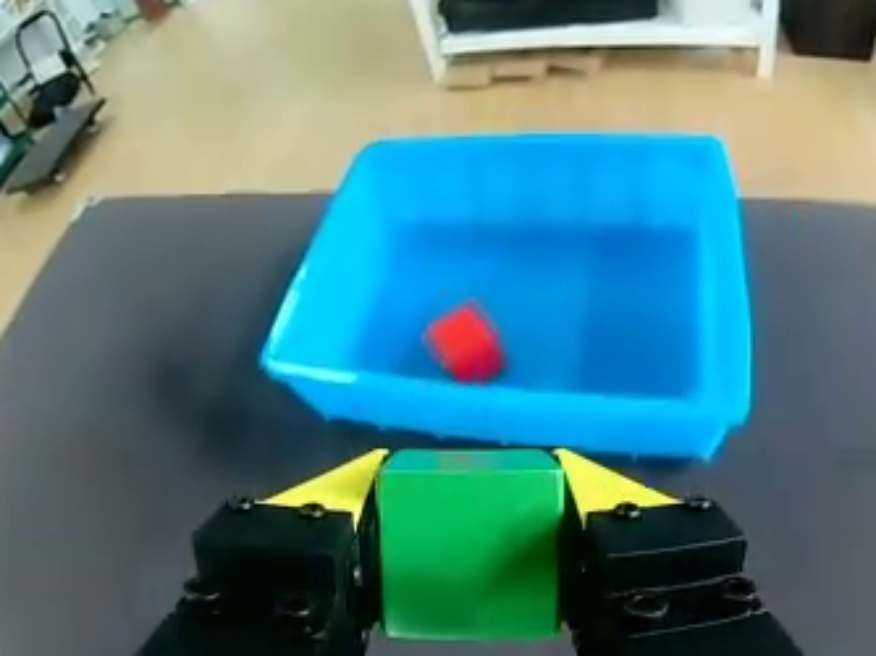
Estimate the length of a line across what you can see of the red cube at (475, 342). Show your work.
Real size ≈ 3.4 cm
Edge pixels: (440, 363), (497, 330)
Size in pixels = √((497 − 440)² + (363 − 330)²) = 66 px
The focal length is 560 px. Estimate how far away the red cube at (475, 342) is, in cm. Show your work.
Distance from the camera = focal length × real size ÷ size in pixels = 560 × 3.4 ÷ 66 = 28.8 cm
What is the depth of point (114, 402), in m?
0.34
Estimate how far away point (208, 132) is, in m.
2.01
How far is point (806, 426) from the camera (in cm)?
25.0
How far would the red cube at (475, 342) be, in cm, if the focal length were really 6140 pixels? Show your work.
Distance from the camera = focal length × real size ÷ size in pixels = 6140 × 3.4 ÷ 66 = 316.3 cm
